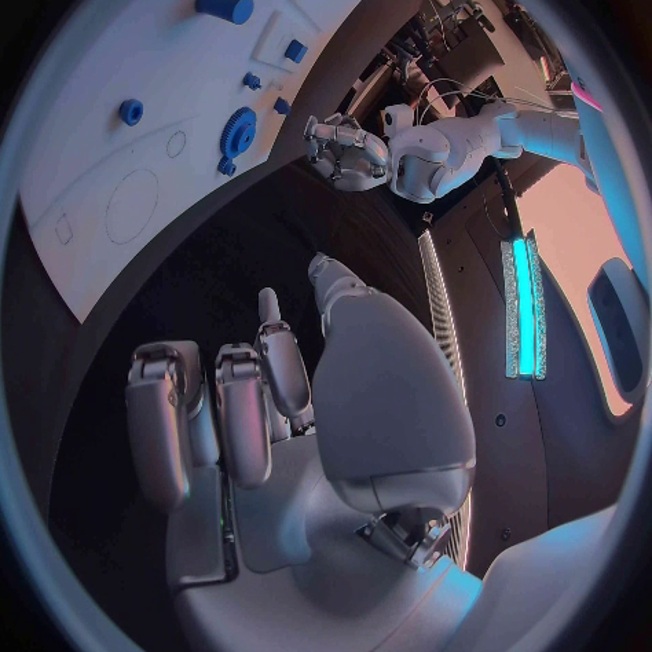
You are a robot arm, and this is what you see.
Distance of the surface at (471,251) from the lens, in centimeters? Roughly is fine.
168 centimeters
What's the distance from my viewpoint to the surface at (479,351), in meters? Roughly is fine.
1.21 meters
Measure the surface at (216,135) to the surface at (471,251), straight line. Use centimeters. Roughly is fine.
240 centimeters
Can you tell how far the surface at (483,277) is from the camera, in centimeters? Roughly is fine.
142 centimeters
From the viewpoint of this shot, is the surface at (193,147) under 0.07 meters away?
No
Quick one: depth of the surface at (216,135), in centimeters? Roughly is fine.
15 centimeters
